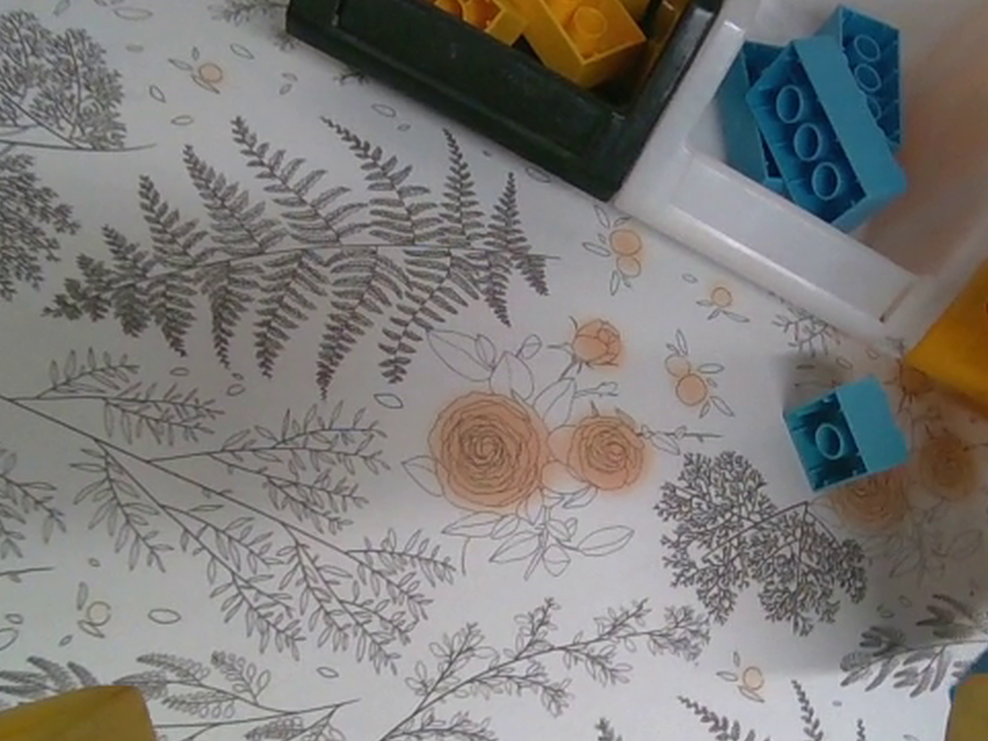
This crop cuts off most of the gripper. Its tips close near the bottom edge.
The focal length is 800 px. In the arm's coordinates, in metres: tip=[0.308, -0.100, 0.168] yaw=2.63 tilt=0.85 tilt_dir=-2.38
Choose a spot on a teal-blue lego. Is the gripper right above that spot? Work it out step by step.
Teal-blue lego: pixel (845, 434)
Spot straight below the gripper: (385, 716)
Gap right in the image ≈ 0.151 m
Gap up in the image ≈ 0.091 m
Image right, in the arm's axes = (cos(yaw), sin(yaw)) = (cos(2.63), sin(2.63)) = (-0.872, 0.490)
Image up, in the arm's axes = (-sin(yaw), cos(yaw)) = (-0.490, -0.872)
Move = gap right × image right + gap up × image up = 0.151 × (-0.872, 0.490) + 0.091 × (-0.490, -0.872) = (-0.176, -0.005) m
Goal = tip + move = (0.308, -0.100) + (-0.176, -0.005) = (0.132, -0.105) m
Length of the move = √((-0.176)² + (-0.005)²) = 0.176 m
Lined up (within 0.02 m)? 0.176 ≥ 0.02, so no
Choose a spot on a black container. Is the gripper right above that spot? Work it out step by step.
Black container: pixel (356, 11)
Spot straight below the gripper: (385, 716)
Gap right in the image ≈ -0.025 m
Gap up in the image ≈ 0.208 m
Image right, in the arm's axes = (cos(yaw), sin(yaw)) = (cos(2.63), sin(2.63)) = (-0.872, 0.490)
Image up, in the arm's axes = (-sin(yaw), cos(yaw)) = (-0.490, -0.872)
Move = gap right × image right + gap up × image up = -0.025 × (-0.872, 0.490) + 0.208 × (-0.490, -0.872) = (-0.080, -0.194) m
Goal = tip + move = (0.308, -0.100) + (-0.080, -0.194) = (0.228, -0.294) m
Length of the move = √((-0.080)² + (-0.194)²) = 0.210 m
Lined up (within 0.02 m)? 0.210 ≥ 0.02, so no
